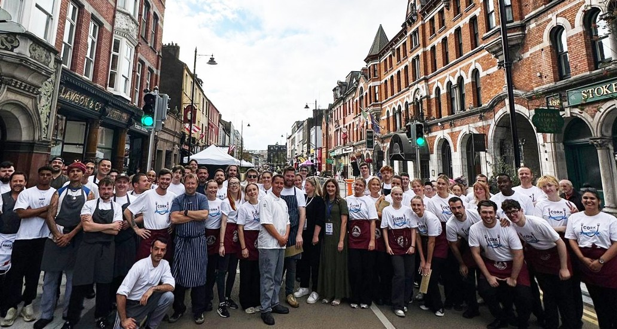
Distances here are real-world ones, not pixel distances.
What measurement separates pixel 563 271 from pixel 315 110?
40564mm

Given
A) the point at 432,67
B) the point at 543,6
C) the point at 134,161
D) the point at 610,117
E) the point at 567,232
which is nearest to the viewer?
the point at 567,232

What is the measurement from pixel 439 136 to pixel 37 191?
71.3ft

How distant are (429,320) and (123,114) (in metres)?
15.4

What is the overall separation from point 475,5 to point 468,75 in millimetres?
4433

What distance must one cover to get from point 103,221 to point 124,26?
44.1 feet

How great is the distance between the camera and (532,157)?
47.2 ft

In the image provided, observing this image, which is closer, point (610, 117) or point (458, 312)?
point (458, 312)

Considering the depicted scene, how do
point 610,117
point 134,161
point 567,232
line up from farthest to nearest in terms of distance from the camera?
point 134,161, point 610,117, point 567,232

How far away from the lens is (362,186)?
4.93 m

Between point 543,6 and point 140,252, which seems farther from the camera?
point 543,6

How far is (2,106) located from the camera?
23.0 ft

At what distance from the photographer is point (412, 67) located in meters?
23.9

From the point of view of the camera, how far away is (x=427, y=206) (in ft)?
17.4

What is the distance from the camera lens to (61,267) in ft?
12.4

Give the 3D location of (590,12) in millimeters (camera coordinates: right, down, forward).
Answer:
(11496, -6192, 10797)

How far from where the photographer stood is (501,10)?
8469 mm

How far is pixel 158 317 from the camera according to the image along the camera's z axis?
138 inches

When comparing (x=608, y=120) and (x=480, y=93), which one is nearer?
(x=608, y=120)

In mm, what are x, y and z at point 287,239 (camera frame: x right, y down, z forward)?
(-351, 1278, 4520)

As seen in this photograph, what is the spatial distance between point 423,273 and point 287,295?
2.33 metres

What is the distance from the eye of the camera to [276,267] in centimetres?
436

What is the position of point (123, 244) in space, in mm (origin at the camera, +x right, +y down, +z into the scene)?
(-2817, 1215, 4039)
